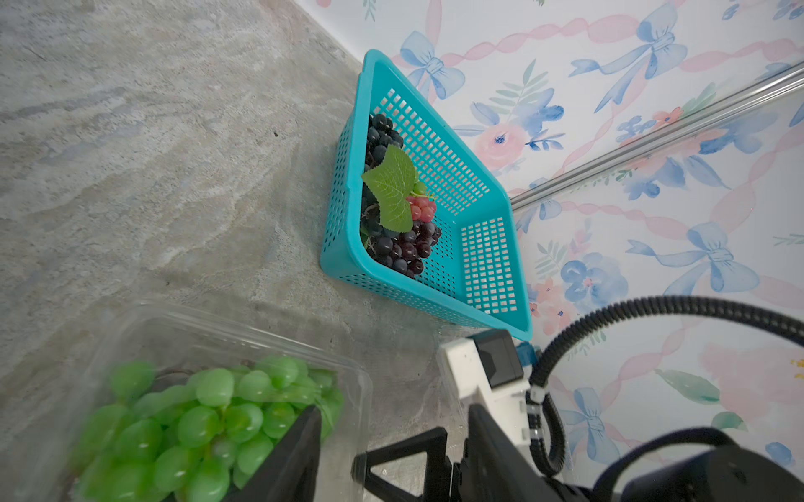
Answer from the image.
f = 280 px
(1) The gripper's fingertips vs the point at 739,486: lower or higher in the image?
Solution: higher
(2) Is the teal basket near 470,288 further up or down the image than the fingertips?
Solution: up
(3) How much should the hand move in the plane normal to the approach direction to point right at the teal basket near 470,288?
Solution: right 130 mm / down 181 mm
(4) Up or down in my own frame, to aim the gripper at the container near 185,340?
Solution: down
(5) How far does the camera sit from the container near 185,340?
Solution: 207 mm
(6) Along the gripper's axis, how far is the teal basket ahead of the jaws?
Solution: 353 mm
